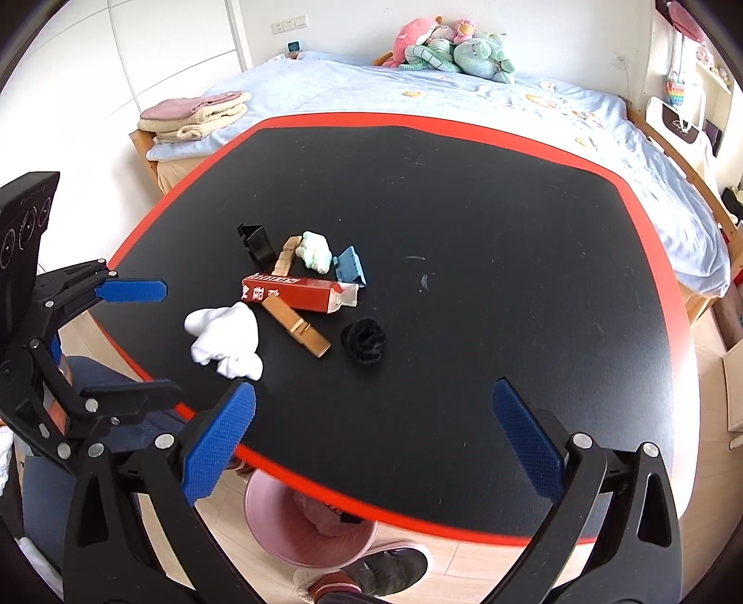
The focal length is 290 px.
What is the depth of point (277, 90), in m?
0.772
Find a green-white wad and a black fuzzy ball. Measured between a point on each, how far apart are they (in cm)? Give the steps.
Green-white wad: at (316, 251), depth ≈ 22.1 cm
Black fuzzy ball: at (365, 341), depth ≈ 17.1 cm
Gap in the image plane ≈ 7.5 cm
Depth gap = 22.1 - 17.1 = 5.0 cm
Total distance = √(gap in the image plane² + depth gap²) = √(7.5² + 5.0²) = 9.0 cm
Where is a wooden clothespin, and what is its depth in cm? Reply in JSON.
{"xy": [297, 327], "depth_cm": 19.0}
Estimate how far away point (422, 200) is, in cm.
27.3
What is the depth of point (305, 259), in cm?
22.0
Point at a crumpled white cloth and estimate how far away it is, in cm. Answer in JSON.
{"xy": [225, 341], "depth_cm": 15.5}
